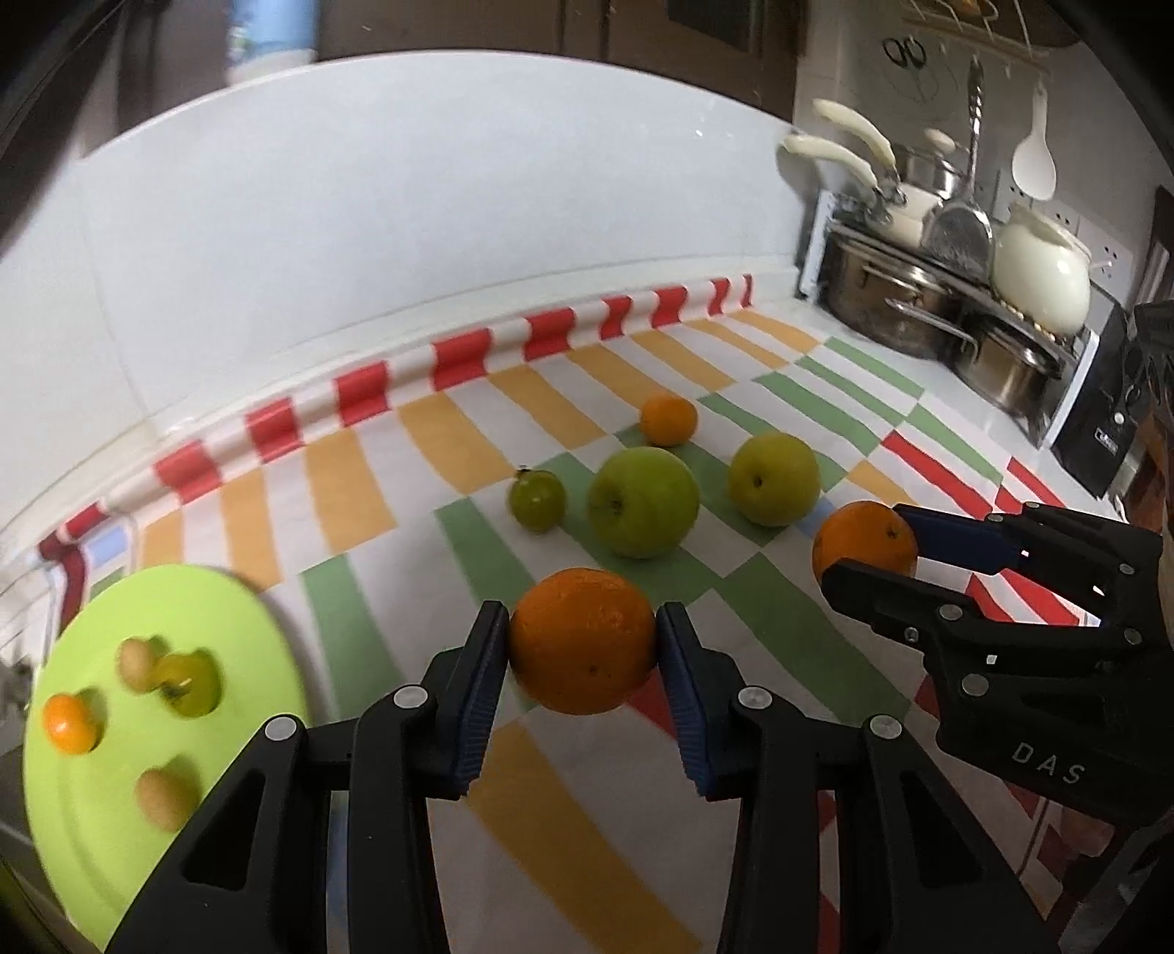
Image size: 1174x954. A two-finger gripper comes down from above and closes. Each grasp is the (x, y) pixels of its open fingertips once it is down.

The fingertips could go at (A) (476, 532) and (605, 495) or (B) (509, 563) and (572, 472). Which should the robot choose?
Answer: B

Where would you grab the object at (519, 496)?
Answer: [[519, 558], [552, 470]]

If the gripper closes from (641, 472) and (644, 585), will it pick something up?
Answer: Yes

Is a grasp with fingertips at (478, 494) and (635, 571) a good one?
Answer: No

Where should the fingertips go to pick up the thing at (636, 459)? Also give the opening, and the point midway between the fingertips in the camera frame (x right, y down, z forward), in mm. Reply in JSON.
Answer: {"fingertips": [[562, 485], [721, 561]], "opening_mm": 84, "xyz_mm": [26, 10, 205]}

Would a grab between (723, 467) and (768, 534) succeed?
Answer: Yes

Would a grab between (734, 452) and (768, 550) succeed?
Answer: Yes

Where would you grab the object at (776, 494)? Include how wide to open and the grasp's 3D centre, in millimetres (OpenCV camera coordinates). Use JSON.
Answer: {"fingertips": [[699, 492], [829, 500]], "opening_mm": 77, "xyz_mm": [98, -1, 222]}

